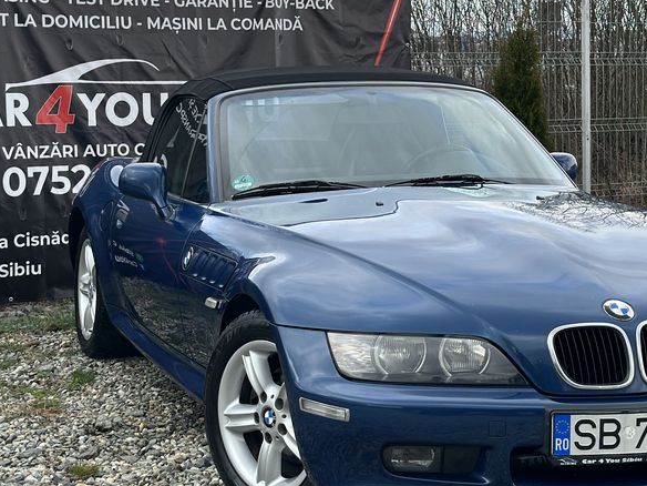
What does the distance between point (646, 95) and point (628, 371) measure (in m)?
7.93

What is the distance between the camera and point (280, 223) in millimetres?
3948

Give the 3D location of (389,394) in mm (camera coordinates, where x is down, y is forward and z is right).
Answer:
(431, 3149, 188)

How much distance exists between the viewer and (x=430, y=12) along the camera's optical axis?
10.1 m

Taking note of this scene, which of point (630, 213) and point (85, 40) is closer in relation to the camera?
point (630, 213)

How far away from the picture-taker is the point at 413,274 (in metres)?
3.39

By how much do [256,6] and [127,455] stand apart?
16.3 ft

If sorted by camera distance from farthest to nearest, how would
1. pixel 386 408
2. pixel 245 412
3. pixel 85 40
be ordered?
1. pixel 85 40
2. pixel 245 412
3. pixel 386 408

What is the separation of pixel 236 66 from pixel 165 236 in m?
4.25

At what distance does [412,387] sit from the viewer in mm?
3165

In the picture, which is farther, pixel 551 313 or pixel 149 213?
pixel 149 213

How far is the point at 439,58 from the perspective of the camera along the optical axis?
10.0 metres

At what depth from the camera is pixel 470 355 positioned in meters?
3.18

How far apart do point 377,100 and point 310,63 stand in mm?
4219

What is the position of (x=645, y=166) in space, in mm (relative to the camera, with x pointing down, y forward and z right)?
(-734, 10612, 3109)

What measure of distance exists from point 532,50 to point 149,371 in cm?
566

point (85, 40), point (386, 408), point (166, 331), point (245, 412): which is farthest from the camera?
point (85, 40)

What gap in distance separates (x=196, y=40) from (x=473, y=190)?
4.51m

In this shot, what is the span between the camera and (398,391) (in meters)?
3.16

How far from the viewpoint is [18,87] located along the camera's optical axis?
7849 millimetres

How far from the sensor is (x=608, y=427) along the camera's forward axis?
310 cm

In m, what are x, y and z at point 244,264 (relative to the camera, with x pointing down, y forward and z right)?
(0.07, 3.80, -0.27)

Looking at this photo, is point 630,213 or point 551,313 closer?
point 551,313
